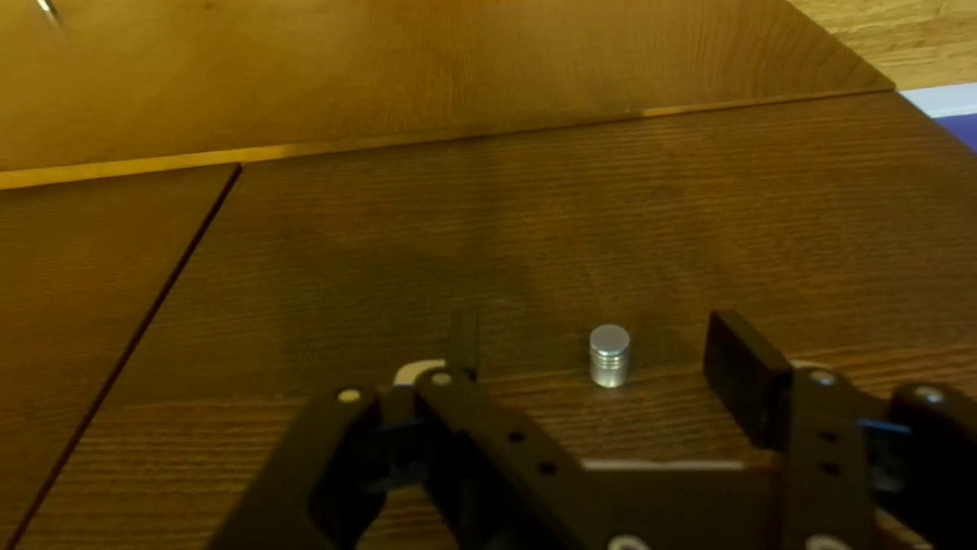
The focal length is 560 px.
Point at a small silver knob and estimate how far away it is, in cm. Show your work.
Location: (609, 356)
Endpoints: (609, 325), (609, 387)
Size in pixels = 387 − 325 = 62 px
Physical size ≈ 2.0 cm
Depth = focal length × physical size ÷ size in pixels = 560 × 2.0 ÷ 62 = 18.1 cm
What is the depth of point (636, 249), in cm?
22.4
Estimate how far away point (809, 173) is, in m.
0.25
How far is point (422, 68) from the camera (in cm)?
37.3
